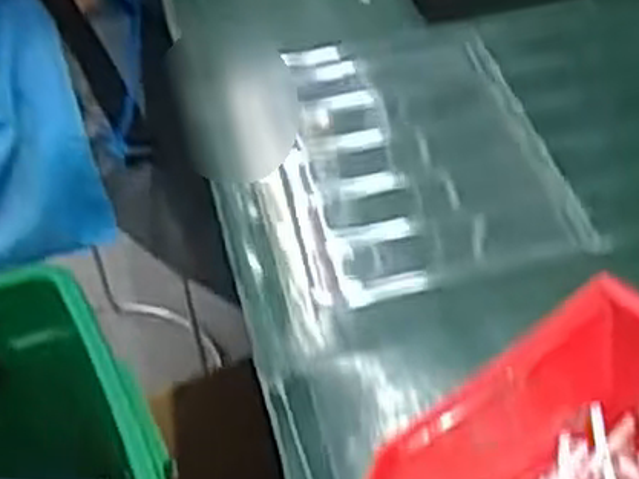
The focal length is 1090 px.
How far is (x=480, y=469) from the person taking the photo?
15.81 inches

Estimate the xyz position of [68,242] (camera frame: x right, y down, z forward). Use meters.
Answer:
(-0.259, 0.004, 1.139)

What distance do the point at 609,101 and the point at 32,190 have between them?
2.222ft

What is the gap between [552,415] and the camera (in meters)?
0.422

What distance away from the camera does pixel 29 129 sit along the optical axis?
1.105 m

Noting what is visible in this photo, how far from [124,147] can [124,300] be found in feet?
2.062

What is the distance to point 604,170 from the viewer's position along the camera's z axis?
0.590 metres

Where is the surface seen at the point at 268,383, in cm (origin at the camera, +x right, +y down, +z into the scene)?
(-2.3, 6.5, 49.0)

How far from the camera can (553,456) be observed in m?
0.428

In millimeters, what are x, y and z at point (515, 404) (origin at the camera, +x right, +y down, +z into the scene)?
(73, 62, 398)

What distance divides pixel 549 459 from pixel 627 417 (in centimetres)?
3.7

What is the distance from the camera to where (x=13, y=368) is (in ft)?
2.708

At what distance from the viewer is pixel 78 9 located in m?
1.152

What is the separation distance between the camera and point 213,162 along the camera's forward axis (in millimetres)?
1094

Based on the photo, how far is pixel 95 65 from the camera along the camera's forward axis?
112.6 centimetres
